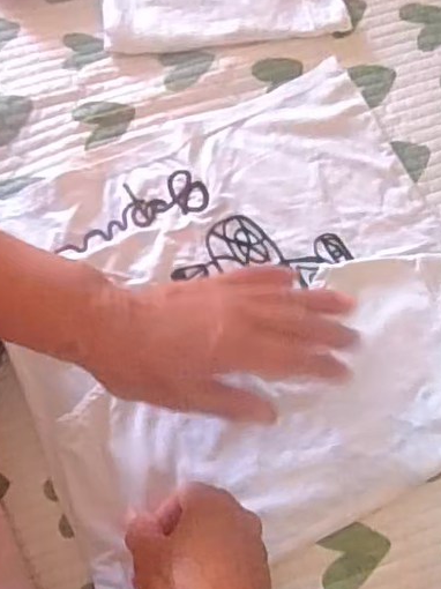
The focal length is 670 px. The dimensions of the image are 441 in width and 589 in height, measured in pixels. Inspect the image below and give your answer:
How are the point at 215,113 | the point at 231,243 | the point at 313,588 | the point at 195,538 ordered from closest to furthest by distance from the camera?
1. the point at 195,538
2. the point at 313,588
3. the point at 231,243
4. the point at 215,113

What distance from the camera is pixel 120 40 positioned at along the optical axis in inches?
23.28

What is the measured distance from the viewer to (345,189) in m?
0.536

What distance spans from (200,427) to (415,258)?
20.5 cm

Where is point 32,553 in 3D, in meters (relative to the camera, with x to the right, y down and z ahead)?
(-0.128, 0.177, 0.444)

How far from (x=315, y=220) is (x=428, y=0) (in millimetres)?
254

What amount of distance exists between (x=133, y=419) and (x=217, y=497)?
0.343 feet

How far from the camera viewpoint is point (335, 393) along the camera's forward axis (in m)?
0.463

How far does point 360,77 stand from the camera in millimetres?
581

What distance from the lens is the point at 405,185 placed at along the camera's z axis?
0.537m

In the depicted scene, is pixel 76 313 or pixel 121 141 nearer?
pixel 76 313

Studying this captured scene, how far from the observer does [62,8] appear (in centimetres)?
62.3

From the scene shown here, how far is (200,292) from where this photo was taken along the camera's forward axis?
0.397m

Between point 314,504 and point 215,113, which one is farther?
point 215,113

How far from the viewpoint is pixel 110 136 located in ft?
1.854

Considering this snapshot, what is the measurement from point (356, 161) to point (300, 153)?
0.045m

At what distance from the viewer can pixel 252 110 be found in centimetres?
57.2

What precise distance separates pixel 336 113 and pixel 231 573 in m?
0.383

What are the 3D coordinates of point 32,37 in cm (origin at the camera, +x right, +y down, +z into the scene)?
(-16.3, -22.2, 60.7)

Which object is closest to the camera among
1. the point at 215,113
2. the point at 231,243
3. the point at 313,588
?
the point at 313,588

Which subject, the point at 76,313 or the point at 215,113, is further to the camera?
the point at 215,113

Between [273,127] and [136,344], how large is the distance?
10.64 inches

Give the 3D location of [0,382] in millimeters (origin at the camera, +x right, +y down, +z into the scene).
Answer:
(-164, 66, 496)
